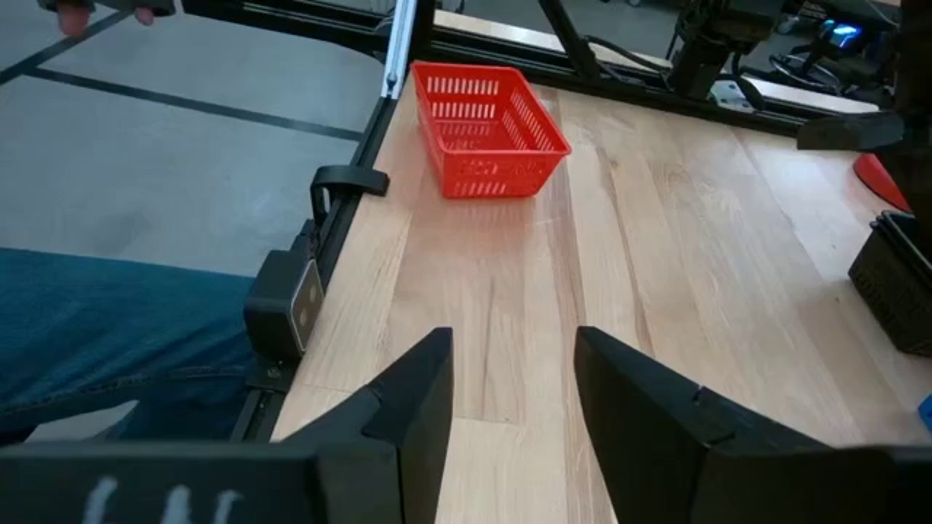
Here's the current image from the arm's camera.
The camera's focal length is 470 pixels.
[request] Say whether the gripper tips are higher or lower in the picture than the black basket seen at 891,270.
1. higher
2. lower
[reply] 2
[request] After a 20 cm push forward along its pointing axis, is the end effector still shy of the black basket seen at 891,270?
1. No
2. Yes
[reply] 2
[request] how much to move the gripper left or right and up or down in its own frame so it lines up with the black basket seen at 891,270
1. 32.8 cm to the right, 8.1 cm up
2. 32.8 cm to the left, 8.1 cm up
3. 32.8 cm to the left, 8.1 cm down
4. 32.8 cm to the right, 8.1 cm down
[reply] 4
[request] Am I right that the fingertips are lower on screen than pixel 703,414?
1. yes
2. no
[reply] 2
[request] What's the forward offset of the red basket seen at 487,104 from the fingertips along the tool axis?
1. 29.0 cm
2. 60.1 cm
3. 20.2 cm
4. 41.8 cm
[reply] 4
